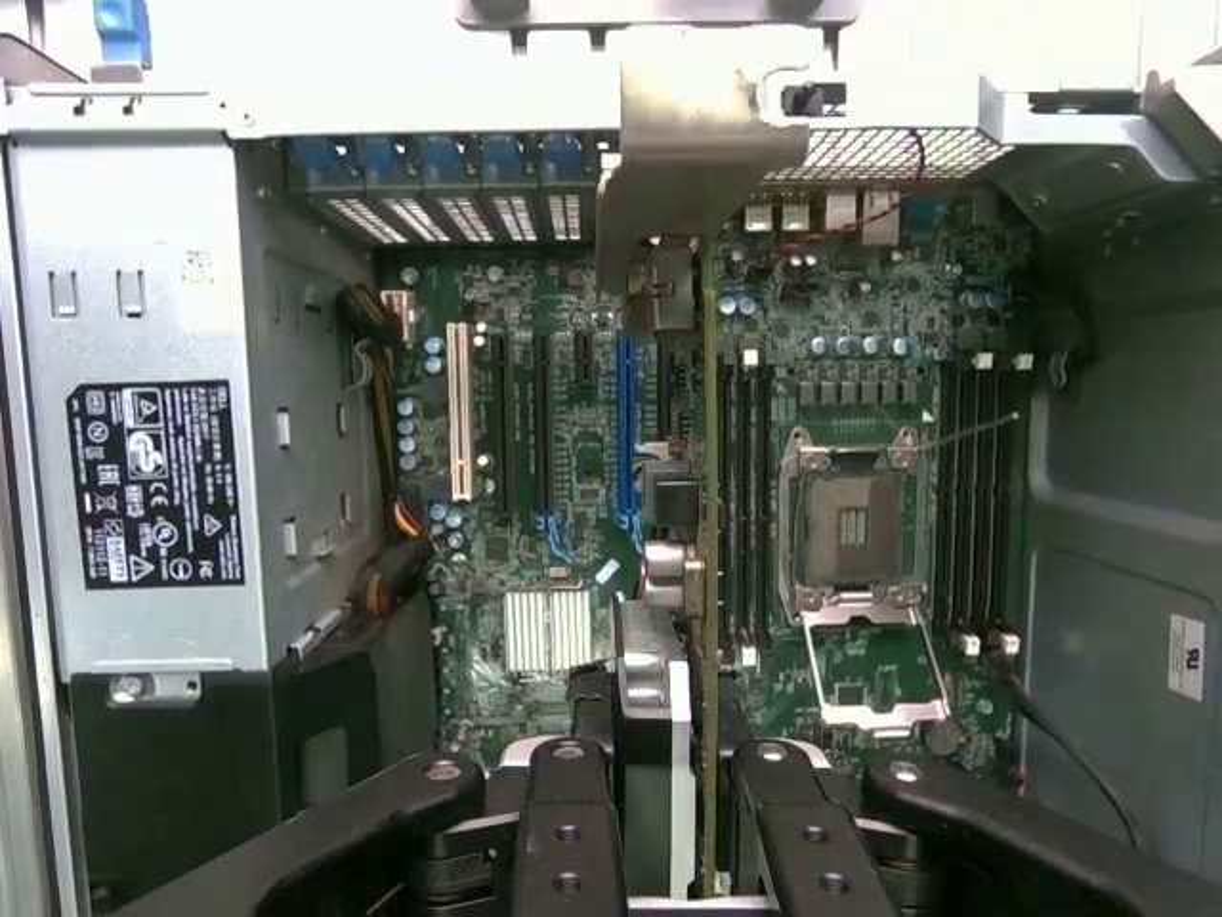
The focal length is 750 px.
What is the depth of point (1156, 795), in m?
0.302
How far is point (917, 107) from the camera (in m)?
0.222
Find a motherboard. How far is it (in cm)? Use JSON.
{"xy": [871, 354], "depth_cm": 37.3}
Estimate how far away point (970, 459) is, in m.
0.383
